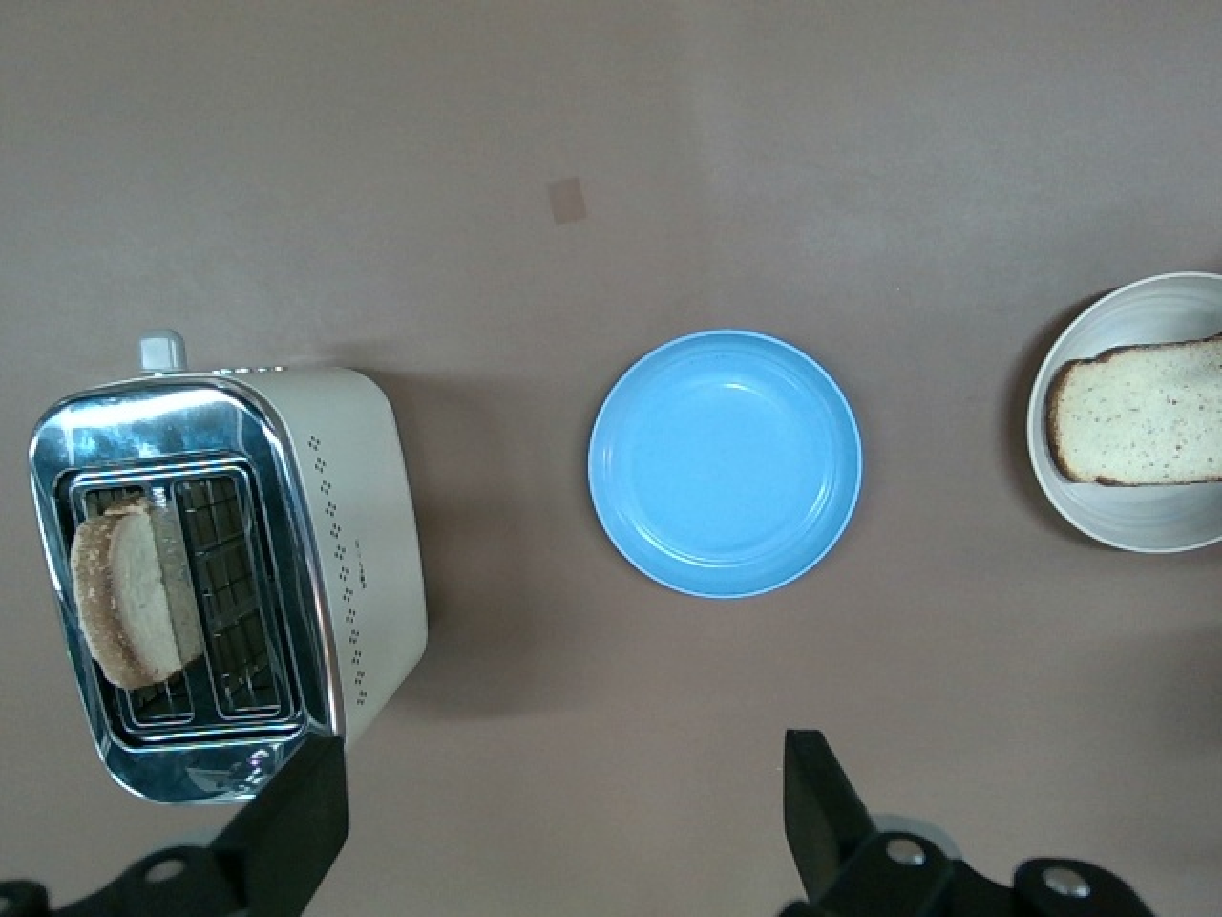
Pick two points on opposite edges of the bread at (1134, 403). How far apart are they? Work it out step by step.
Actual span: about 9.9 cm
Opposite edges: (1134, 346), (1134, 484)
Span in the image = 484 - 346 = 138 px
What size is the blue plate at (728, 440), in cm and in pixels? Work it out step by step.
Actual span: about 20.0 cm
Opposite edges: (589, 464), (862, 464)
Span in the image = 862 - 589 = 273 px
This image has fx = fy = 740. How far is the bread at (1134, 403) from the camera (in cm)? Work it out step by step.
Distance = focal length * actual span / span in the image = 740 * 9.9 / 138 = 53.1 cm
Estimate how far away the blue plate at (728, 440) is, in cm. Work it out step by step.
Distance = focal length * actual span / span in the image = 740 * 20.0 / 273 = 54.2 cm
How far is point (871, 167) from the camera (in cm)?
52.5
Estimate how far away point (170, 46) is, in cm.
53.8
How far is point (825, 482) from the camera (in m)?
0.551
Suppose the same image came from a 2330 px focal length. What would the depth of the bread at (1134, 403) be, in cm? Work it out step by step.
Distance = focal length * actual span / span in the image = 2330 * 9.9 / 138 = 167.2 cm
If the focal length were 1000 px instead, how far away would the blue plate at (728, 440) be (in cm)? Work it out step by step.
Distance = focal length * actual span / span in the image = 1000 * 20.0 / 273 = 73.3 cm
